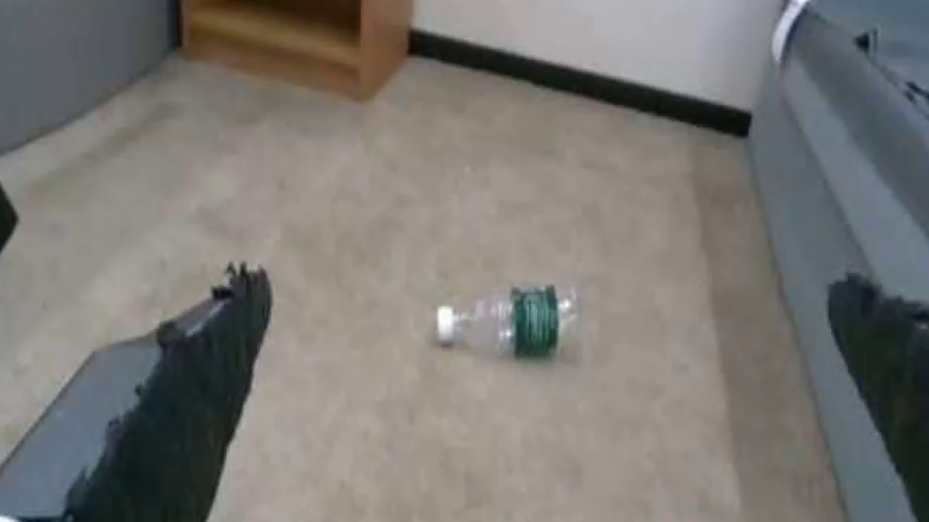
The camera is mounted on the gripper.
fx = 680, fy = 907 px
How long is the bottle at 529,321 at its longest point?
A. 2.3 cm
B. 17.7 cm
C. 9.0 cm
D. 4.6 cm
B. 17.7 cm
What's the depth of the bottle at 529,321 in this frame?
A. 82.7 cm
B. 119.1 cm
A. 82.7 cm
